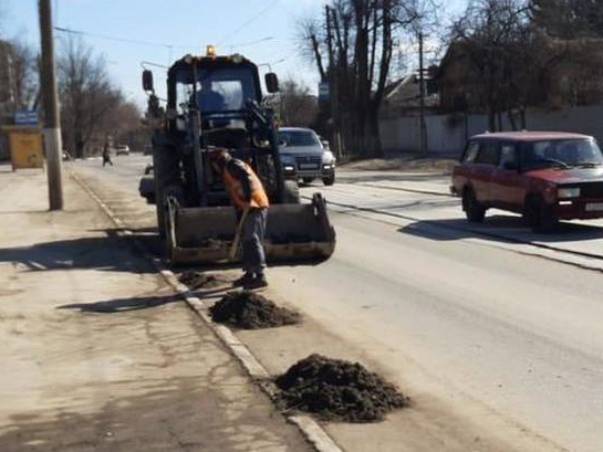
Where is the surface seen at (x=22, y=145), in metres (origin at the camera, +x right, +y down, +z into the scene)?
(-16.20, -4.68, 61.72)

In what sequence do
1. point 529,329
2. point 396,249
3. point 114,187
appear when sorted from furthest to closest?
1. point 114,187
2. point 396,249
3. point 529,329

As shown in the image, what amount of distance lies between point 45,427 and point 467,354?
3.42 meters

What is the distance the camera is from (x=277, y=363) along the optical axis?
8.15 meters

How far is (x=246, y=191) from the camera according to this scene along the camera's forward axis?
11.6 metres

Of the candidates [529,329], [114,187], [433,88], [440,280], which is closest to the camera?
[529,329]

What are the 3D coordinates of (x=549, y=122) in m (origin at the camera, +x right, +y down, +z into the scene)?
(12.68, -5.33, 52.24)

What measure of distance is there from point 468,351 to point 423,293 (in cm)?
309

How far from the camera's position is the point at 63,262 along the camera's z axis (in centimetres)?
1506

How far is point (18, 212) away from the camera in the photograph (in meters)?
25.0

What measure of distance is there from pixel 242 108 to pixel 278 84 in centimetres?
75

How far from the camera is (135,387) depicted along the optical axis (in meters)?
7.44

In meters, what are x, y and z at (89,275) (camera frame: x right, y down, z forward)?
(-2.74, 0.65, 13.58)

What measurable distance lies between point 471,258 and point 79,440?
8.88m

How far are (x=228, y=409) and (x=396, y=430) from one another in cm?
117

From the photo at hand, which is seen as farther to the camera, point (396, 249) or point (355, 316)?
point (396, 249)

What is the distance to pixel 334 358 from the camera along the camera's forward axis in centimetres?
803

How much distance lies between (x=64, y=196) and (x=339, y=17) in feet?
140

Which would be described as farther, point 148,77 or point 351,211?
point 351,211

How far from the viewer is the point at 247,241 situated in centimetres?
1162

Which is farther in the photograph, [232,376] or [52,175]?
[52,175]

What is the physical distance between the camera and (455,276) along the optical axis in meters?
12.5

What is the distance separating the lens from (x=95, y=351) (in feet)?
28.8
